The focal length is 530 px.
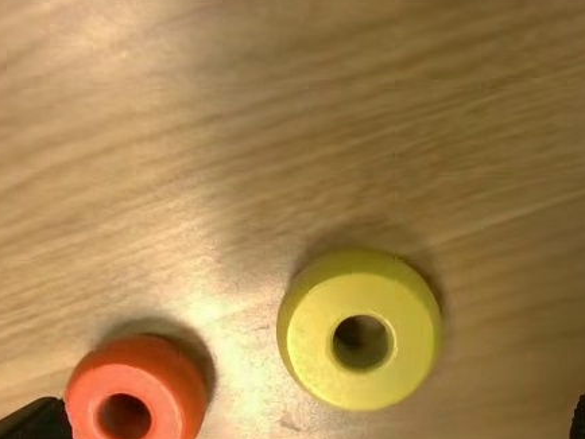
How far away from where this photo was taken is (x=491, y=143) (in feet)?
0.509

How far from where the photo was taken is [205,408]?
0.178 m

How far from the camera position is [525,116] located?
15.3 centimetres

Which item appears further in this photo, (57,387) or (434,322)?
(57,387)

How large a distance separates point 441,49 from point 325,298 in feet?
0.258

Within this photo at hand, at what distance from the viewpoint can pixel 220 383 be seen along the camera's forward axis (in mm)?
176

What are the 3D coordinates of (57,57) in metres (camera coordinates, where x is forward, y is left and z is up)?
(0.160, 0.070, 0.048)

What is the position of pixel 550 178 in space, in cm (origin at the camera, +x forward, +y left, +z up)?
(15.5, -7.8, 1.2)

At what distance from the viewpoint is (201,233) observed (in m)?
0.167

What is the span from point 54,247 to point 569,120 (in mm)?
163

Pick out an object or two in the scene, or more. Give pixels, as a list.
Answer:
- smaller orange ring (170, 414)
- yellow ring (321, 341)

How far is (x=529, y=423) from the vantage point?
0.170m

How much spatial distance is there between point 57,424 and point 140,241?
0.313 ft

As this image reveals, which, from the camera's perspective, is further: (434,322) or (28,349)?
(28,349)

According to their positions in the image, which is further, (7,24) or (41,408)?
(7,24)

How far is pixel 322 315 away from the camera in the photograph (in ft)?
0.486

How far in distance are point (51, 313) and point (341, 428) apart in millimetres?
104

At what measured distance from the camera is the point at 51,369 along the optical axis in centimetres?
18.0
